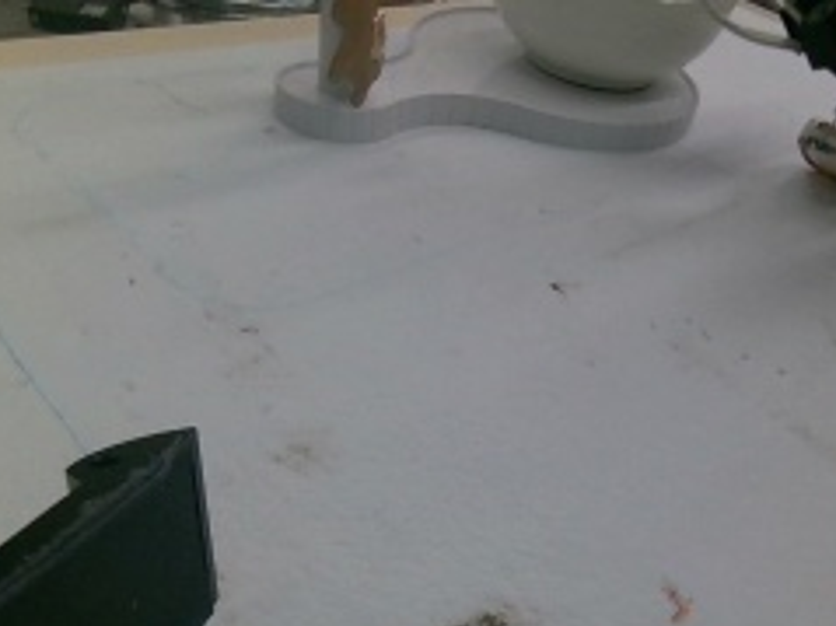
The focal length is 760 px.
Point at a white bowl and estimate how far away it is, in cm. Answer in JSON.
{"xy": [606, 43], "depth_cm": 37.9}
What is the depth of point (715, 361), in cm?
27.8
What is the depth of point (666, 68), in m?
0.40
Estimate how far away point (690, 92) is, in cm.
43.9
